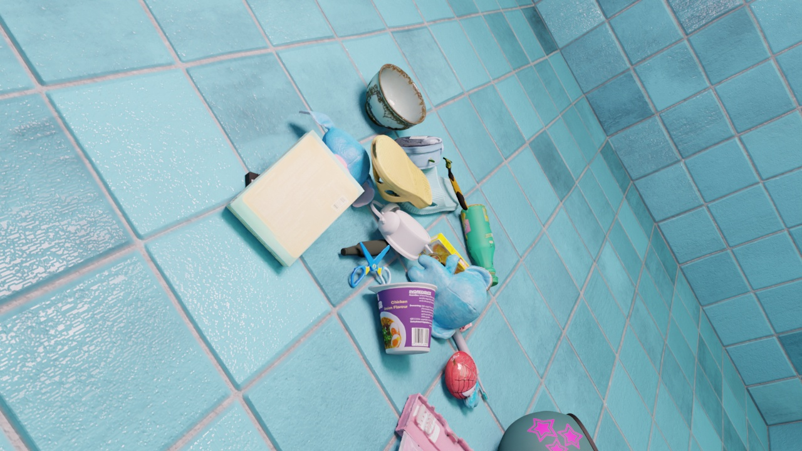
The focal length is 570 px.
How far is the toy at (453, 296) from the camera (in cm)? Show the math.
Edge pixels: (408, 278), (492, 278)
True span across the view ≈ 18.1 cm
Apparent span = 492 − 408 = 84 px
Distance from the camera = focal length × true span / apparent span = 570 × 18.1 / 84 = 122.8 cm
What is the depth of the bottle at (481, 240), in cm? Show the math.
Edge pixels: (474, 204), (492, 286)
True span across the view ≈ 21.1 cm
Apparent span = √((492 − 474)² + (286 − 204)²) = 84 px
Distance from the camera = focal length × true span / apparent span = 570 × 21.1 / 84 = 143.2 cm
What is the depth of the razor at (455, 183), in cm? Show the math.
Edge pixels: (445, 157), (465, 210)
True span across the view ≈ 13.8 cm
Apparent span = √((465 − 445)² + (210 − 157)²) = 57 px
Distance from the camera = focal length × true span / apparent span = 570 × 13.8 / 57 = 138.0 cm
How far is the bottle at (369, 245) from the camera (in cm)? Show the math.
Edge pixels: (342, 248), (388, 245)
True span across the view ≈ 9.1 cm
Apparent span = √((388 − 342)² + (248 − 245)²) = 46 px
Distance from the camera = focal length × true span / apparent span = 570 × 9.1 / 46 = 112.8 cm
